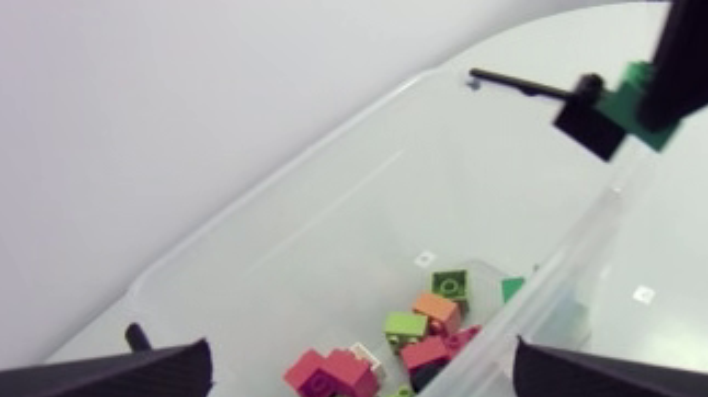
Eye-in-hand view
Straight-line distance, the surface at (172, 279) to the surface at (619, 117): 25 cm.
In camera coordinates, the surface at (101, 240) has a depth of 53 cm.
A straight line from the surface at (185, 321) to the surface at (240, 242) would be 6 cm long.
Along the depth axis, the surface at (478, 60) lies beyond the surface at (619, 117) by 57 cm.
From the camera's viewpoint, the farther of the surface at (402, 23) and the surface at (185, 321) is the surface at (402, 23).
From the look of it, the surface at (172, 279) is 28 cm from the camera.
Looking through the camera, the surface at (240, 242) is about 31 cm away.
